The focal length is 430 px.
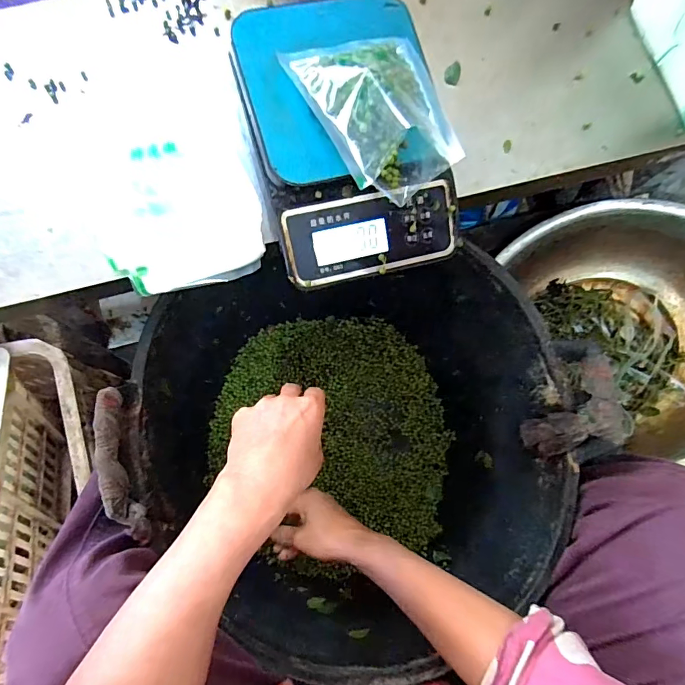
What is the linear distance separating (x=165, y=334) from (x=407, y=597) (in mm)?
349

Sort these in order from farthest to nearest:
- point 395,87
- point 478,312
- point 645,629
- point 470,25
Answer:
point 478,312 → point 470,25 → point 645,629 → point 395,87

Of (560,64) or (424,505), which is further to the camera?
(424,505)

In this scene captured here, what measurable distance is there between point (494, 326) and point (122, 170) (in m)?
0.421

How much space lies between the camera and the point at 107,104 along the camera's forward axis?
0.375 meters

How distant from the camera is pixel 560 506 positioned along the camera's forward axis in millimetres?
453

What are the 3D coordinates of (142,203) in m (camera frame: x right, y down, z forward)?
(-0.162, -0.108, 0.355)

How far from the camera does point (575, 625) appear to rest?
1.275 feet

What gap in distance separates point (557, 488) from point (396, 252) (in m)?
0.308

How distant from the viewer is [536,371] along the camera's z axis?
501 mm

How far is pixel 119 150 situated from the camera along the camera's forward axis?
0.364 meters

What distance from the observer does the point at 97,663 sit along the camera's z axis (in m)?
0.224

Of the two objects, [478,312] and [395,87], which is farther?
[478,312]

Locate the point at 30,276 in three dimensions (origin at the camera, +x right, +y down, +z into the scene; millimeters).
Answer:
(-246, -49, 334)

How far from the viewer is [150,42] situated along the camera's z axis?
0.402 m

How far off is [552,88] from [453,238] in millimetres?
208

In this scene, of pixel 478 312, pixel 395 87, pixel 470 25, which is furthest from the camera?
pixel 478 312

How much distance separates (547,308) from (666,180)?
0.207 meters

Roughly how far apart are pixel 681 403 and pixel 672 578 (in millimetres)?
309

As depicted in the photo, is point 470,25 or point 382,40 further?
point 470,25

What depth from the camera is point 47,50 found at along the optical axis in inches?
15.06

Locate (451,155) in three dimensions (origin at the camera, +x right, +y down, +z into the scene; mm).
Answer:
(73, -125, 326)

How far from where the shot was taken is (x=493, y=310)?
53.4cm
